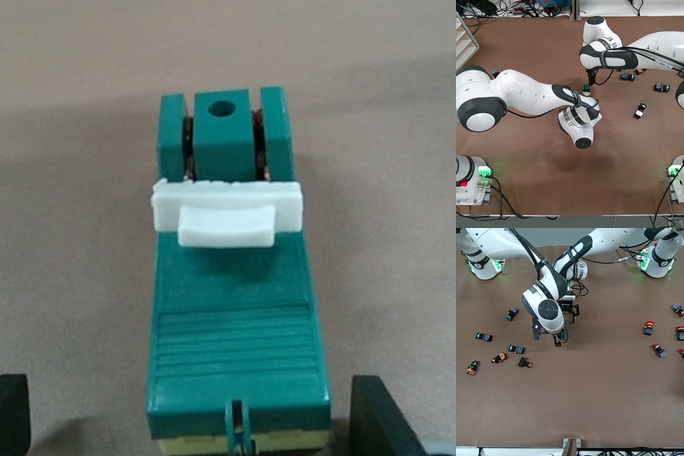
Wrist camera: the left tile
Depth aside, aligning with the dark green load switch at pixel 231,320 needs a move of one centimetre right and three centimetres up.
